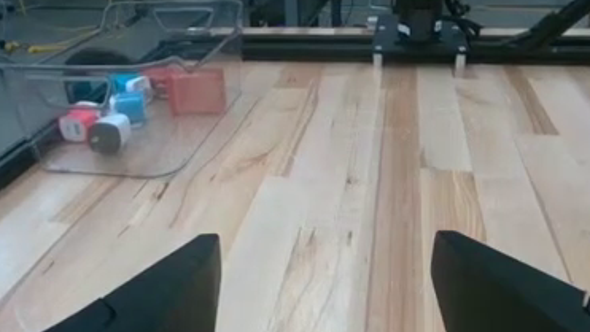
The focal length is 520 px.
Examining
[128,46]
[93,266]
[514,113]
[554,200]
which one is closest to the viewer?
[93,266]

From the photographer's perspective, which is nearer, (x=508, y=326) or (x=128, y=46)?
(x=508, y=326)

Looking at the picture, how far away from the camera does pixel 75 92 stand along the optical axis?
1.372ft

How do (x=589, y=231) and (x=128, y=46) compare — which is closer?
(x=589, y=231)

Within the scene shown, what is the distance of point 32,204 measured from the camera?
42.9 centimetres

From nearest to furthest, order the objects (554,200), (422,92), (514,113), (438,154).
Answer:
(554,200)
(438,154)
(514,113)
(422,92)

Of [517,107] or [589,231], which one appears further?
[517,107]

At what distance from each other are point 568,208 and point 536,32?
1.221 feet

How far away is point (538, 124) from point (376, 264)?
0.284 metres

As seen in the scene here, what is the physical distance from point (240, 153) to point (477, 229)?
8.93 inches

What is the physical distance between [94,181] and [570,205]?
1.295 ft

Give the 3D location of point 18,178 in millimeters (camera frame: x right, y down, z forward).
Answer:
(-254, 12, 466)

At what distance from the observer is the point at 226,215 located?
1.319 feet

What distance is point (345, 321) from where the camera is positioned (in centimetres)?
30.0

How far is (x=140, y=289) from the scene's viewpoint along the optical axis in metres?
0.076

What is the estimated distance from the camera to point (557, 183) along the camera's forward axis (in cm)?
42.2

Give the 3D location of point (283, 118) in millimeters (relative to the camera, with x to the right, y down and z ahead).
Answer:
(-13, -52, 562)

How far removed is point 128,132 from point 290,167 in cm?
14.4

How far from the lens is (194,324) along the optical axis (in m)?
0.084

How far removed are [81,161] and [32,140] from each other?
0.156ft

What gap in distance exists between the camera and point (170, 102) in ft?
1.459

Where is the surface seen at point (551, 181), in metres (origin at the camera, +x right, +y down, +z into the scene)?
(0.210, 0.013, 0.425)

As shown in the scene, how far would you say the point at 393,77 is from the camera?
0.663 meters
